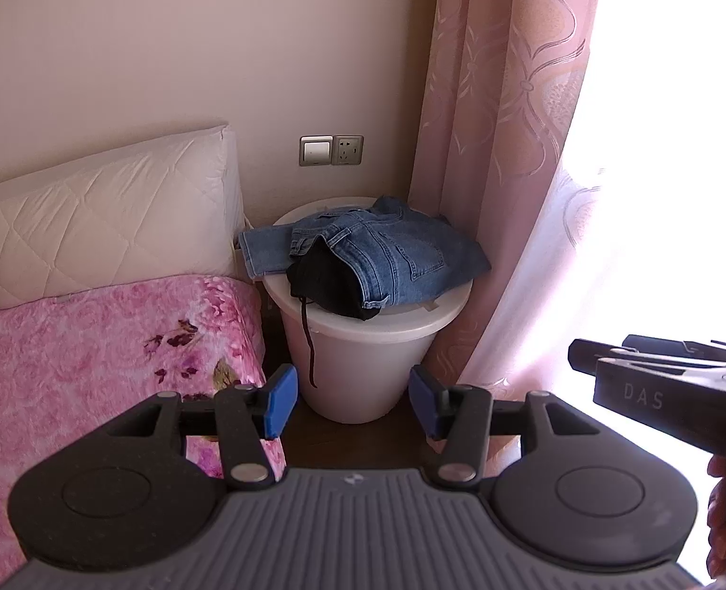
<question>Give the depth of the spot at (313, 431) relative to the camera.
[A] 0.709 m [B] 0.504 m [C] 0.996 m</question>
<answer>[C]</answer>
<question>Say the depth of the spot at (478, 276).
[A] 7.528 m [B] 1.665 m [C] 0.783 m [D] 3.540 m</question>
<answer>[C]</answer>
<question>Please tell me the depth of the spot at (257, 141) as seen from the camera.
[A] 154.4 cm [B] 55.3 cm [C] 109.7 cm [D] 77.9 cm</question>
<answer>[D]</answer>
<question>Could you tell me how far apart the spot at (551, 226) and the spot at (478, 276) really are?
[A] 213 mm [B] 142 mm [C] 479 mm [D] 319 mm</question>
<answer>[D]</answer>
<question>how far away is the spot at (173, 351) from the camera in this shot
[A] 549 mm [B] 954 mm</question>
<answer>[A]</answer>
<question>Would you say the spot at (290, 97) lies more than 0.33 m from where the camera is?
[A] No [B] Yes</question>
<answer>[B]</answer>
